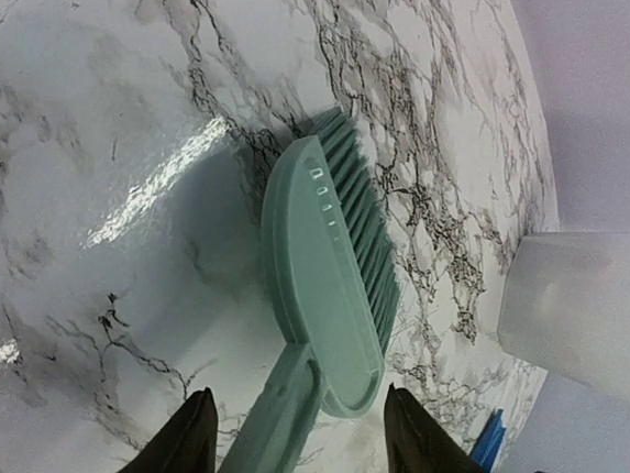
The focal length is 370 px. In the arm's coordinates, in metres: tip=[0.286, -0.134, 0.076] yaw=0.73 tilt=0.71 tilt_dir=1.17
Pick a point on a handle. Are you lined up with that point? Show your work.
Handle: pixel (282, 413)
Spot straight below the gripper: (287, 398)
Error right in the picture ≈ -0.004 m
Error up in the picture ≈ -0.002 m
Picture right, in the arm's axes = (cos(yaw), sin(yaw)) = (cos(0.73), sin(0.73)) = (0.745, 0.667)
Picture up, in the arm's axes = (-sin(yaw), cos(yaw)) = (-0.667, 0.745)
Move = error right × picture right + error up × picture up = -0.004 × (0.745, 0.667) + (-0.002) × (-0.667, 0.745) = (-0.002, -0.004) m
Target = tip + move = (0.286, -0.134) + (-0.002, -0.004) = (0.284, -0.138) m
Length of the move = √((-0.002)² + (-0.004)²) = 0.004 m
Lined up (within 0.02 m)? 0.004 < 0.02, so yes
